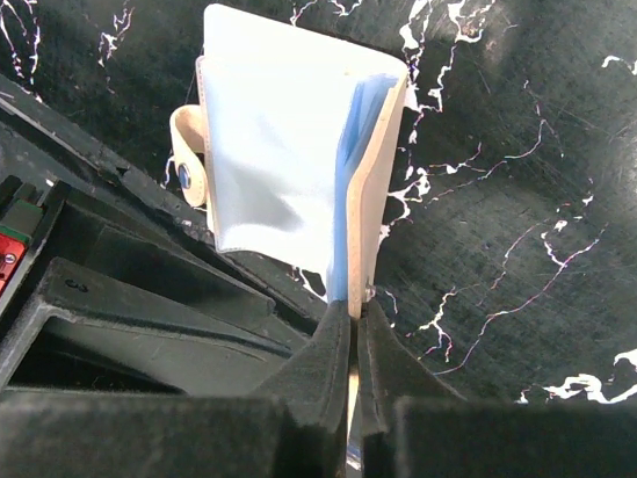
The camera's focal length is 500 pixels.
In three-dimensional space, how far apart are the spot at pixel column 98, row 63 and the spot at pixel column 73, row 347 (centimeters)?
~14.8 centimeters
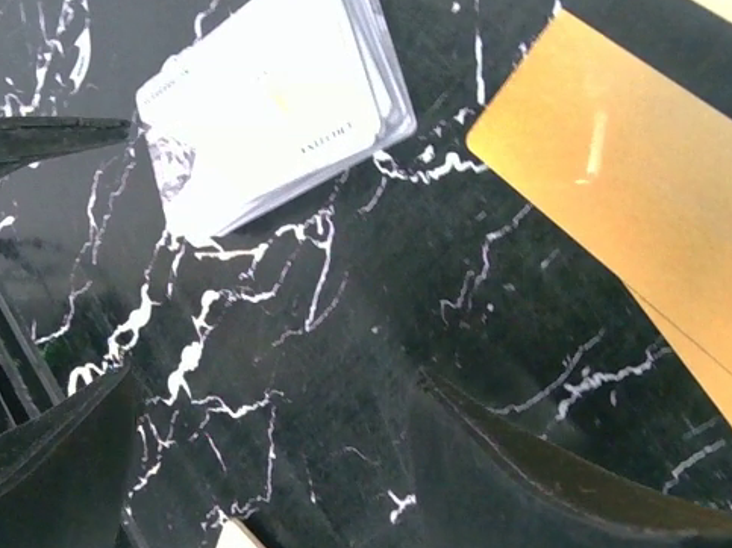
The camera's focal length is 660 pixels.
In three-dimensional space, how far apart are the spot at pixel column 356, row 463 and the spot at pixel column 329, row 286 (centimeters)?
~5.8 centimeters
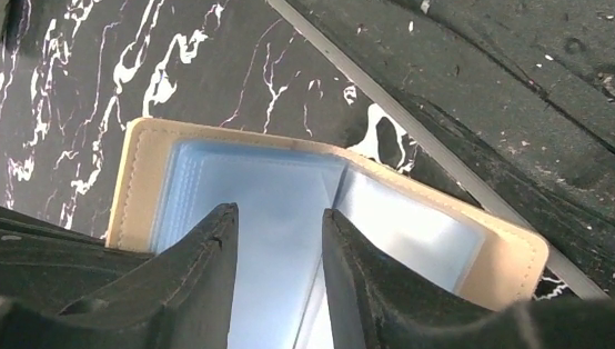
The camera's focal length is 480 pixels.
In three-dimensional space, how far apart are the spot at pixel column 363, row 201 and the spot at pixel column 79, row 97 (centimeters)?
~25.6 centimeters
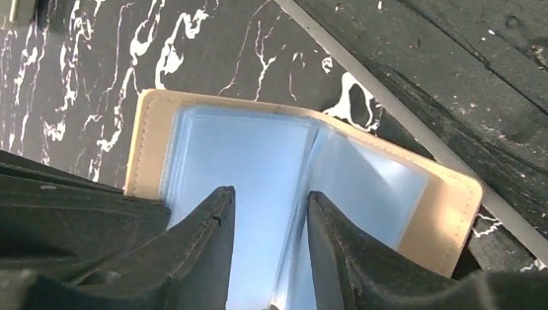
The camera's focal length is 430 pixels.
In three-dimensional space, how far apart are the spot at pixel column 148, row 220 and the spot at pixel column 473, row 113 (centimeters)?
~12.8 centimeters
